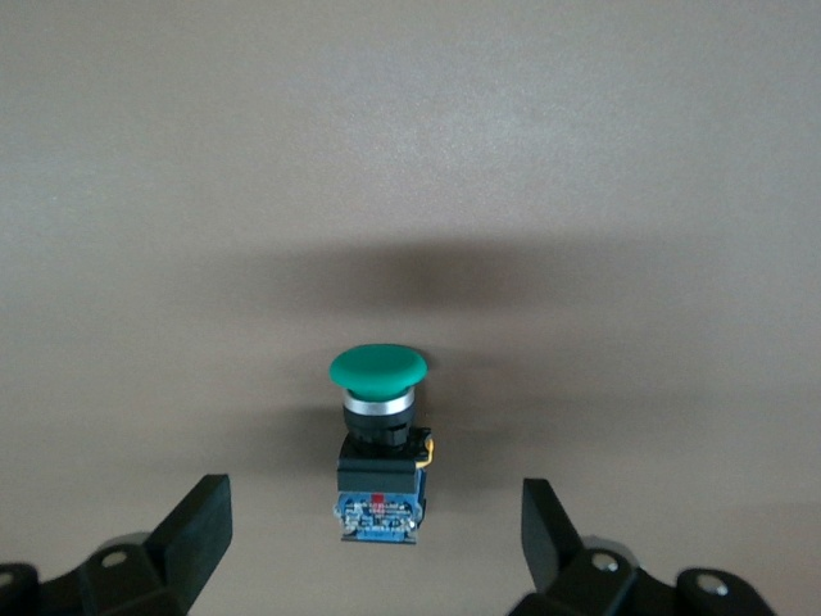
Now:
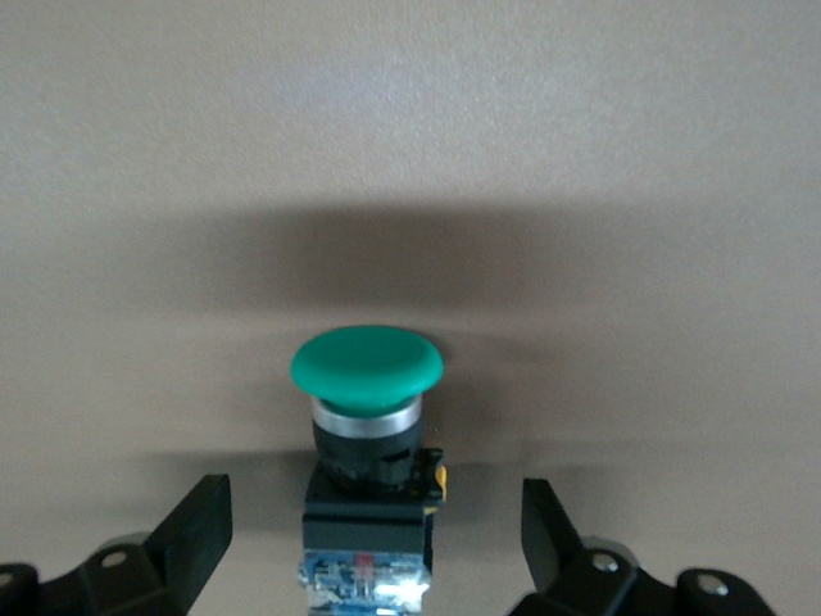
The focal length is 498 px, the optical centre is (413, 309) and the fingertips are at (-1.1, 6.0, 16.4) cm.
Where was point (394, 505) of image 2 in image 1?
[397, 461]
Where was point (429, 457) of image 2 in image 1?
[421, 433]
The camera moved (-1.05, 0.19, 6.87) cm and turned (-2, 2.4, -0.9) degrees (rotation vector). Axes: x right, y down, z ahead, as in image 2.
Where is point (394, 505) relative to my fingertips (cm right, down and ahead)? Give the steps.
In image 1: (397, 461)
Lens distortion: small
With the camera's turn undone = (397, 461) rotated by (2, -2.4, 0.9) degrees = (374, 442)
Disparity in y = 442 - 505 = -63 px
Pixels from centre = 442 - 309 = 133 px
Depth = (focal length * move down - pixels from centre * move ahead) / disparity = (498 * 0.19 - 133 * 6.87) / (-63) = (94.62 - 913.71) / (-63) = -819.09 / (-63) = 13.0 cm
Right of the camera = (x - centre x) * depth / focal length = (394 - 413) * 13.0 / 498 = -0.5 cm
Down from the camera = (y - centre y) * depth / focal length = (505 - 309) * 13.0 / 498 = 5.1 cm
Offset = (right, down, depth) - fingertips = (-0.5, 5.1, 13.0) - (-1.1, 6.0, 16.4) = (0.6, -0.9, -3.4) cm
Between the fingers? maybe
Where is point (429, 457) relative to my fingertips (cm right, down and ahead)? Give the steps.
In image 1: (421, 433)
Lens distortion: small
With the camera's turn undone = (421, 433) rotated by (2, -2.4, 0.9) degrees = (398, 415)
Disparity in y = 415 - 457 = -42 px
Pixels from centre = 415 - 309 = 106 px
Depth = (focal length * move down - pixels from centre * move ahead) / disparity = (498 * 0.19 - 106 * 6.87) / (-42) = (94.62 - 728.22) / (-42) = -633.6 / (-42) = 15.1 cm
Right of the camera = (x - centre x) * depth / focal length = (429 - 413) * 15.1 / 498 = 0.5 cm
Down from the camera = (y - centre y) * depth / focal length = (457 - 309) * 15.1 / 498 = 4.5 cm
Offset = (right, down, depth) - fingertips = (0.5, 4.5, 15.1) - (-1.1, 6.0, 16.4) = (1.6, -1.5, -1.3) cm
Between the fingers? maybe
